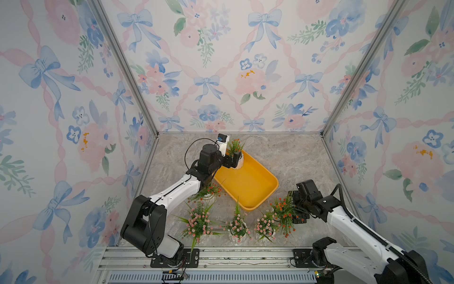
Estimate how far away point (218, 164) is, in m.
0.729
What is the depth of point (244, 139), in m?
1.201
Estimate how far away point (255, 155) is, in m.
1.111
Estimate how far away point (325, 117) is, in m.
1.170
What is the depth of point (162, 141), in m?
1.184
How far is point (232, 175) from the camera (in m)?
1.032
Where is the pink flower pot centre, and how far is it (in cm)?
(237, 229), 68.7 cm
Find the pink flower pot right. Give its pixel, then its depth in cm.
(265, 228), 70.0 cm
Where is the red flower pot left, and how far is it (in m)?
(207, 196), 0.875 m
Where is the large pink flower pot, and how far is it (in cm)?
(199, 224), 69.3 cm
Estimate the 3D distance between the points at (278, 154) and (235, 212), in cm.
52.6
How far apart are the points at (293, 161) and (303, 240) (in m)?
0.447
